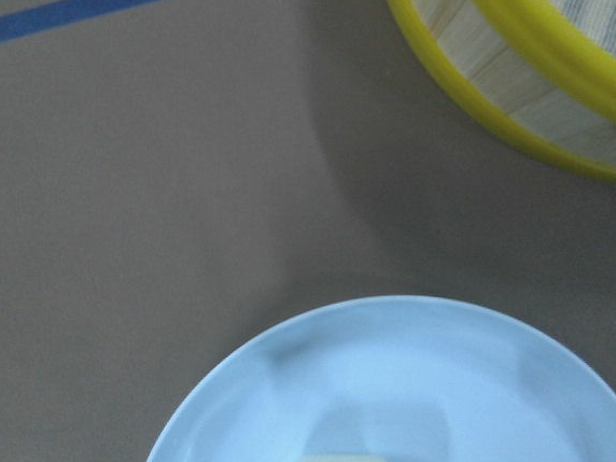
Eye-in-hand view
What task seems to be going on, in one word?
Unclear.
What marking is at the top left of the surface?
There is a straight blue stripe there.
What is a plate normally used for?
It is normally used for holding or serving food.
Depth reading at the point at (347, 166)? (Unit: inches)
7.4 inches
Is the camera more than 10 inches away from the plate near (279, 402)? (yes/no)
no
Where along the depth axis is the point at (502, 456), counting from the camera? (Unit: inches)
7.3 inches
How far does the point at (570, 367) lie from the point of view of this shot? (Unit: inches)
6.6 inches
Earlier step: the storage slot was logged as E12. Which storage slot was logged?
The logged storage slot was E12.
